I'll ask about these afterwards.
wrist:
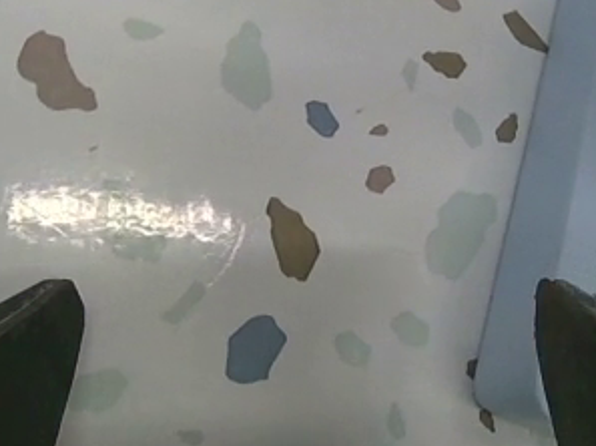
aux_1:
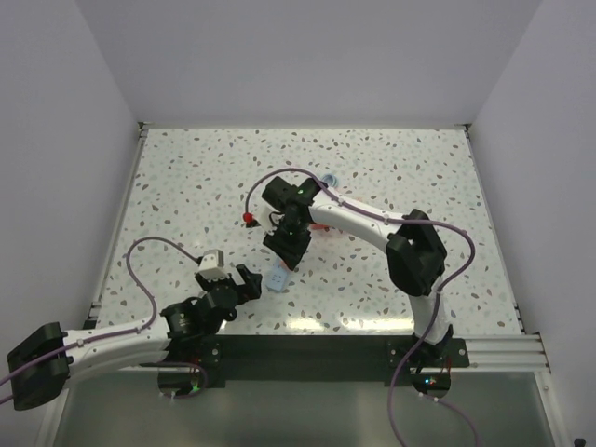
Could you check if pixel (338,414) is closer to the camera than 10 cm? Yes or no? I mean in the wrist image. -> No
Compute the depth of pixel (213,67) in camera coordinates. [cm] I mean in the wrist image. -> 18.0 cm
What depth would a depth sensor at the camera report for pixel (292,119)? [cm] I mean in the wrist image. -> 18.5 cm
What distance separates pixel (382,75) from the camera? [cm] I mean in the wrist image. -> 19.7 cm
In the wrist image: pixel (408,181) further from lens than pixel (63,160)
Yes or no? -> Yes
